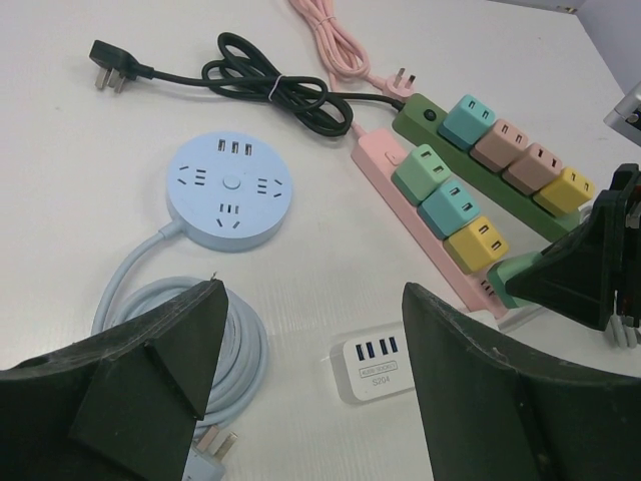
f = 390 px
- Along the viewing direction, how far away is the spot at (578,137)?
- 22.6 inches
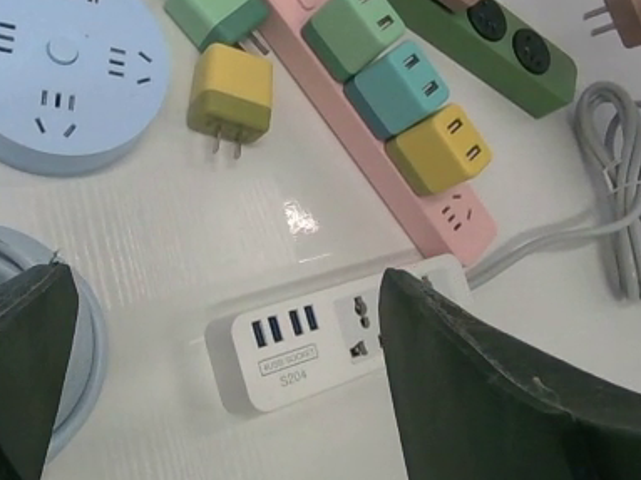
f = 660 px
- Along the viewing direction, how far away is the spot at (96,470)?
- 11.5 inches
